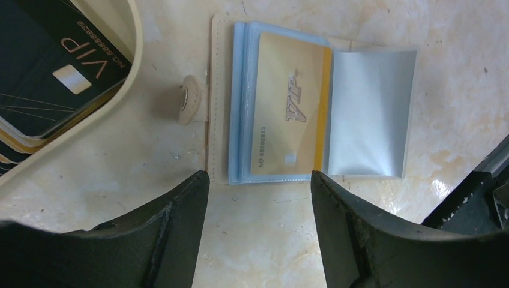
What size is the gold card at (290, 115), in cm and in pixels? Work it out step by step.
Actual size ≈ 8.5 cm
Edges: (286, 174), (296, 40)
Size in the image = √((296 − 286)² + (174 − 40)²) = 134 px
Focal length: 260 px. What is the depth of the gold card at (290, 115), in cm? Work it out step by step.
Distance from the camera = focal length × actual size / size in the image = 260 × 8.5 / 134 = 16.5 cm
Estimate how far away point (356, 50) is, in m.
0.195
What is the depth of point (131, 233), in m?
0.064
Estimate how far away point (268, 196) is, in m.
0.177
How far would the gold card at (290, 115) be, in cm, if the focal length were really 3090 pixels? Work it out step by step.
Distance from the camera = focal length × actual size / size in the image = 3090 × 8.5 / 134 = 196.0 cm
